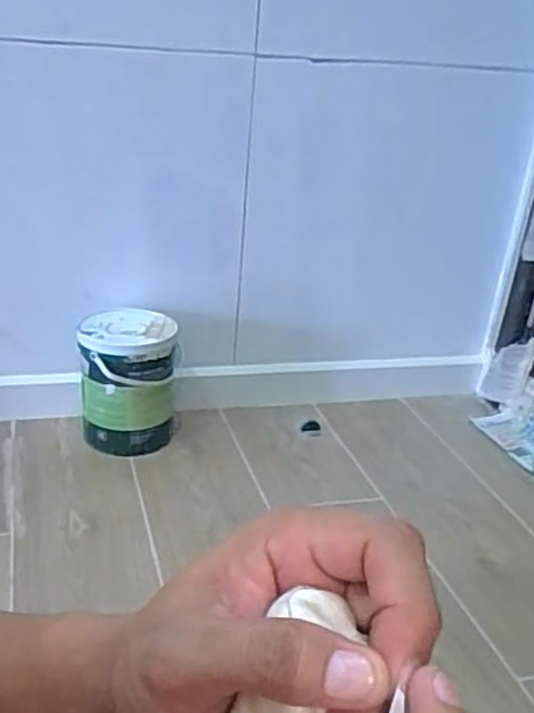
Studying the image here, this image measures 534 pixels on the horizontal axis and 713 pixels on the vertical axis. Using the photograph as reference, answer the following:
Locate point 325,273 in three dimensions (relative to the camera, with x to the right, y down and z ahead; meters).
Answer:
(0.122, -0.171, 1.585)

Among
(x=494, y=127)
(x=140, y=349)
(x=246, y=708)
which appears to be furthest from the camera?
(x=494, y=127)

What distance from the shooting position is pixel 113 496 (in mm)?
1188

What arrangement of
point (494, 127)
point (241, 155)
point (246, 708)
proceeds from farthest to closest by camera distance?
point (494, 127), point (241, 155), point (246, 708)

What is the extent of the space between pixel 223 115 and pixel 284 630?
49.15 inches

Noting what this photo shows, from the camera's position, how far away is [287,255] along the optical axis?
156.0 centimetres

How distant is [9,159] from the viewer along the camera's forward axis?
135.8 centimetres

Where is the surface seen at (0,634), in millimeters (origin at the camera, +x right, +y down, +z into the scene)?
(-123, 128, 320)

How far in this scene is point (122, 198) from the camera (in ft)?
4.605

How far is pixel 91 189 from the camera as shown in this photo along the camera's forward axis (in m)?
1.393

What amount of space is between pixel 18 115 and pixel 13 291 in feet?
1.049

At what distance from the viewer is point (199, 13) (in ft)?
3.998

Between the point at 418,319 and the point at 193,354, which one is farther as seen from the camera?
the point at 418,319

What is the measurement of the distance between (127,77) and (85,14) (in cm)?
11.5

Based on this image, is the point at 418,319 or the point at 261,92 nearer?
the point at 261,92

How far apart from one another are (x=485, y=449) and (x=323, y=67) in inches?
30.17

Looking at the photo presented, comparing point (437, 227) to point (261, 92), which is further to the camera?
point (437, 227)

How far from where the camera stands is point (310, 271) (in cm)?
157.6

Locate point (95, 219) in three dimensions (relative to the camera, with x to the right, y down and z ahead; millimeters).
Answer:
(-330, -258, 1413)

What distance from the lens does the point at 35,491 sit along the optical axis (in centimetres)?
118.5

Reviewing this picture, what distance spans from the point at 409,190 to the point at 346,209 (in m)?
0.136

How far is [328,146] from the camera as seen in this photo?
1.473 meters

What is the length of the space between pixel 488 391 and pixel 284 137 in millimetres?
677
